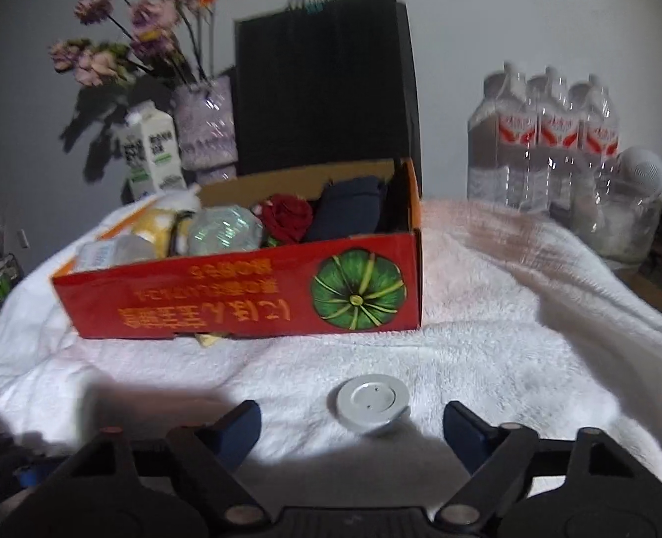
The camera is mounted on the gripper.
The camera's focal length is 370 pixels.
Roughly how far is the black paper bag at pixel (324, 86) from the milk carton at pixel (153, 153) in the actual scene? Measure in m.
Straight line: 0.291m.
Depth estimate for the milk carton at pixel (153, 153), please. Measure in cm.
Depth: 52.8cm.
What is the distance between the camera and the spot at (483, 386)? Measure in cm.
About 17.9cm.
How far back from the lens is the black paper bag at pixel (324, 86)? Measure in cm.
Roughly 44.5cm from the viewpoint.
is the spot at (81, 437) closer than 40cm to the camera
Yes.
